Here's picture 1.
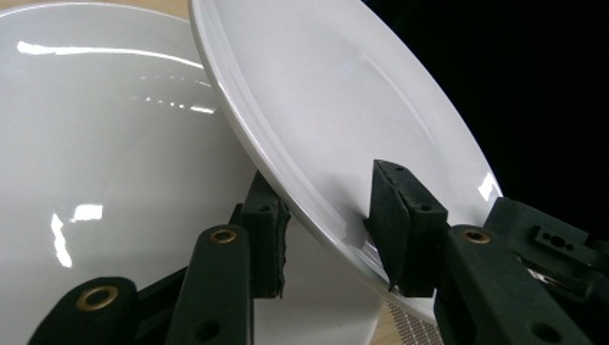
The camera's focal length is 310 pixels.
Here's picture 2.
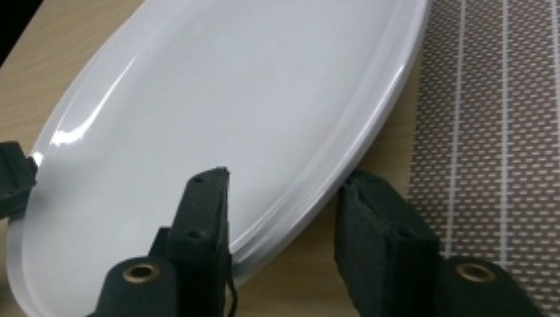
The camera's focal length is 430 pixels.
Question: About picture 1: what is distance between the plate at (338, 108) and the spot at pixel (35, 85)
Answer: About 13.8 cm

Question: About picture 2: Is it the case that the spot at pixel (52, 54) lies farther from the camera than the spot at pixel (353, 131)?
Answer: Yep

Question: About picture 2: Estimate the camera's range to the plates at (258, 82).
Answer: About 18.2 cm

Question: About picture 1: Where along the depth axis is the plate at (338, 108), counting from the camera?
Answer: About 17.1 cm

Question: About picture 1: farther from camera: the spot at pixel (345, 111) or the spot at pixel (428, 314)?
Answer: The spot at pixel (345, 111)

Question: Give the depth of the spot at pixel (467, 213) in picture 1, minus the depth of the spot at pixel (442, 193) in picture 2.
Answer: 4.9 cm

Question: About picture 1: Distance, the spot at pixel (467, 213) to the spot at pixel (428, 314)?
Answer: About 10.1 cm

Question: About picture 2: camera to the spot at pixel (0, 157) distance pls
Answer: About 17.6 cm

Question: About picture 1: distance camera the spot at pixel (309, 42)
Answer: About 17.7 cm

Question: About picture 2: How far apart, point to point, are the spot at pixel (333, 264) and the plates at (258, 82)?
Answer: About 8.5 cm

